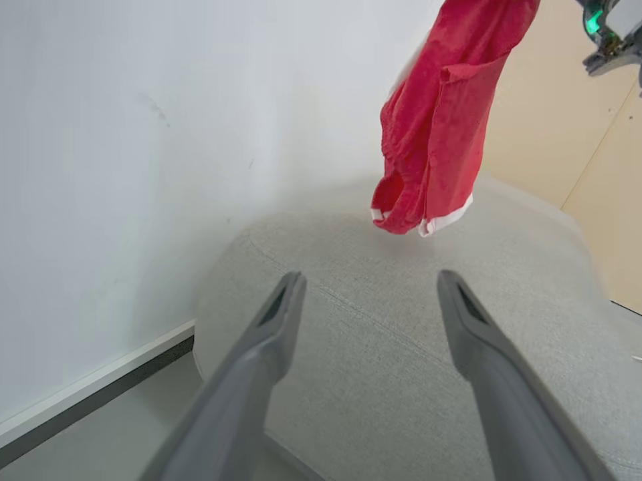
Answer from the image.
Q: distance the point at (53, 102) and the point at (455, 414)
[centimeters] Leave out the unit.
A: 46.1
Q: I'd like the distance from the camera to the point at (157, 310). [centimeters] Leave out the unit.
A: 52.3
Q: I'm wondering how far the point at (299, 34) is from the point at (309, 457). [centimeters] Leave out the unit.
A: 58.4
